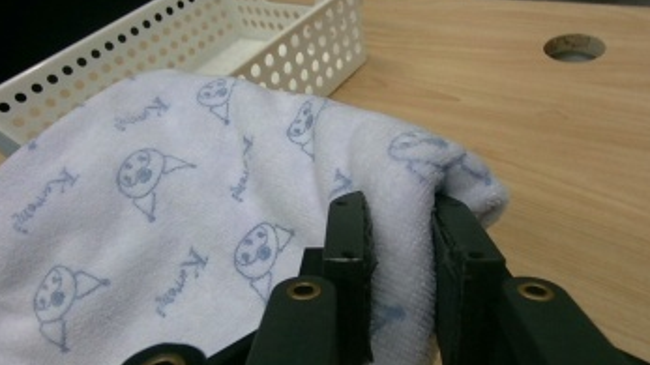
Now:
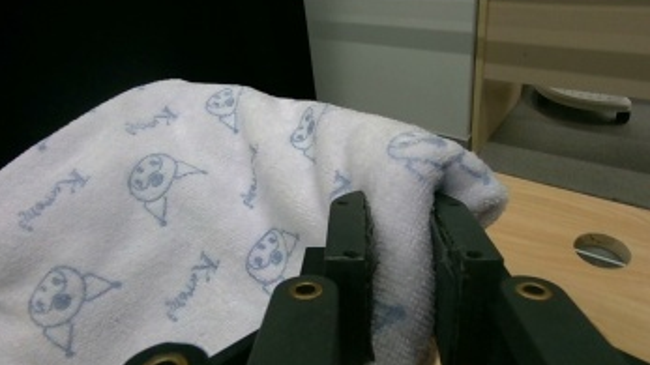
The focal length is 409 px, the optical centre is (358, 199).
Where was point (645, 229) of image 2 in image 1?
[626, 25]
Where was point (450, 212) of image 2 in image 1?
on the gripper
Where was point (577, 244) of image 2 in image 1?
[548, 47]
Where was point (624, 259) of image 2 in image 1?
[598, 53]
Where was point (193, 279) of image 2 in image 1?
moved
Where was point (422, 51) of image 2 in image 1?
out of view
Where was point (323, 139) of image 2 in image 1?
moved
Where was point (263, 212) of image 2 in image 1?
moved
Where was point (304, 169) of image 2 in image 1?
moved
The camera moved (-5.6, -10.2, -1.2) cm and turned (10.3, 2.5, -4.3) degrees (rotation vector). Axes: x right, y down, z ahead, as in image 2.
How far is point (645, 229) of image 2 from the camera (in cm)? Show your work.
In image 1: (626, 25)
Lens distortion: small
Without the rotation = (626, 25) rotated by (-10.3, -2.5, 4.3) degrees = (597, 128)
Shift in y = 128 - 229 = -101 px
Pixels from centre = 128 - 199 = -71 px
Depth = (focal length * move down - pixels from centre * move ahead) / shift = (409 * (-10.2) - (-71) * (-1.2)) / (-101) = (-4171.8 - 85.2) / (-101) = -4257 / (-101) = 42.1 cm
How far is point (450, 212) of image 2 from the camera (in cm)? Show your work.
In image 1: it moves with the camera, so can't triangulate
Estimated depth ≈ 9.4 cm
